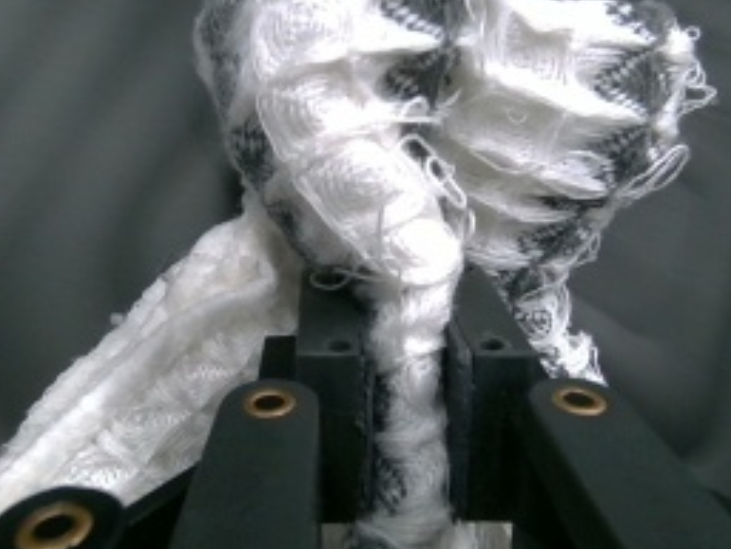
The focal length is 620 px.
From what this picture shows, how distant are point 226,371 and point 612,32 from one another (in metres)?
0.080

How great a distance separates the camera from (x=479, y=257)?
0.366ft

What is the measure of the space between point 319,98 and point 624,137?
0.049 m

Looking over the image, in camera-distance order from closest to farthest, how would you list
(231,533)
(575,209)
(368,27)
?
(231,533) < (368,27) < (575,209)

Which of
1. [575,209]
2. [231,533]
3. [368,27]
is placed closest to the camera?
[231,533]

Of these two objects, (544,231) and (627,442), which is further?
(544,231)

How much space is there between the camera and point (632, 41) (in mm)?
95

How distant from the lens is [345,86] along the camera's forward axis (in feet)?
0.274

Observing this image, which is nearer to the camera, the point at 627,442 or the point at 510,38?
the point at 627,442

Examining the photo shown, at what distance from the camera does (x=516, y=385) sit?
0.078 metres

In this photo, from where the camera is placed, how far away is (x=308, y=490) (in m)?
0.057

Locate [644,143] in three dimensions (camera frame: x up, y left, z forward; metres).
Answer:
(0.021, -0.044, 0.099)

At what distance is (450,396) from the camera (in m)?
0.084

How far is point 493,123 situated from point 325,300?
0.122ft

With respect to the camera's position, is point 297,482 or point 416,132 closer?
point 297,482

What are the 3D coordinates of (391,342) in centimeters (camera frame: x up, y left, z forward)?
(-0.9, -0.3, 8.5)

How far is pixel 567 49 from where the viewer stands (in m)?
0.092

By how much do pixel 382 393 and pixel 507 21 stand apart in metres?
0.056

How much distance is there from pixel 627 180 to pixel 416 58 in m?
0.042

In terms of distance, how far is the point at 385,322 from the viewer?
3.38 inches

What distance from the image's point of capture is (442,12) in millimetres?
85

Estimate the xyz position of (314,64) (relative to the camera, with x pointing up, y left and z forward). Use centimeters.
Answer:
(2.8, 0.7, 8.1)

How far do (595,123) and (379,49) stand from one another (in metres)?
0.037
